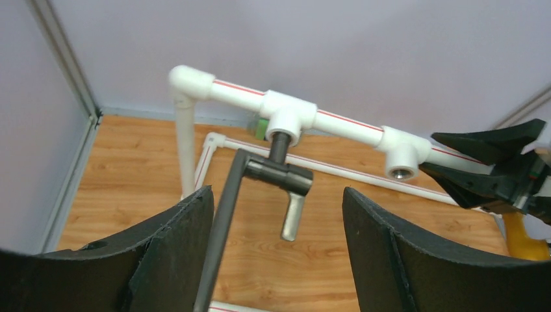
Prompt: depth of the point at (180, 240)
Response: 9.6 centimeters

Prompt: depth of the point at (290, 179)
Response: 28.5 centimeters

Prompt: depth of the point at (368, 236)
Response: 10.5 centimeters

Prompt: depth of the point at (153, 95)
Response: 71.4 centimeters

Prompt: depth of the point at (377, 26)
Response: 59.5 centimeters

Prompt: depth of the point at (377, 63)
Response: 67.4 centimeters

